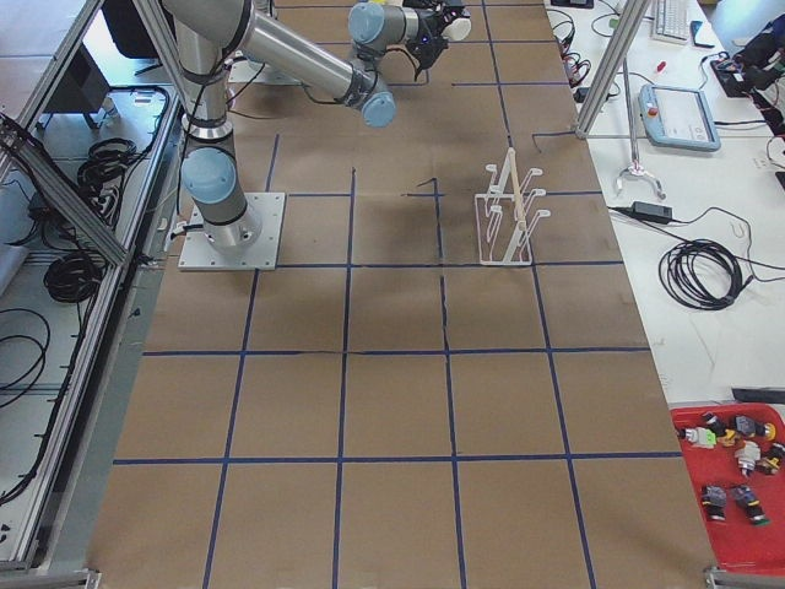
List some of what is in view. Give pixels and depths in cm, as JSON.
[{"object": "teach pendant", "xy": [673, 117], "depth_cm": 152.0}, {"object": "red parts tray", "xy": [734, 453], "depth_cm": 100.0}, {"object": "white keyboard", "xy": [672, 25], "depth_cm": 176.5}, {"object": "white wire cup rack", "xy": [505, 225], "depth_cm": 123.2}, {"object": "black power adapter", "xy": [658, 212], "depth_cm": 133.1}, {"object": "coiled black cable", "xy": [700, 274], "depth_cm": 123.6}]
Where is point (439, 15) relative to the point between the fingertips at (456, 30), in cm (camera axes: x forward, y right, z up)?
-8.9, -5.3, -1.6
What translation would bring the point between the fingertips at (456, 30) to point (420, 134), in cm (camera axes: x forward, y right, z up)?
26.8, -7.7, -17.4
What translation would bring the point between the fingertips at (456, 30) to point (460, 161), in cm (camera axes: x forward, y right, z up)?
20.9, 4.1, -27.5
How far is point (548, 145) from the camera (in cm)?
138.9
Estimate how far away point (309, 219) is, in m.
1.255
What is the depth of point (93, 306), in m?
1.865
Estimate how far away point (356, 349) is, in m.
1.065
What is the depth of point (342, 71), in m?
0.903
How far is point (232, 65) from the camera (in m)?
1.568
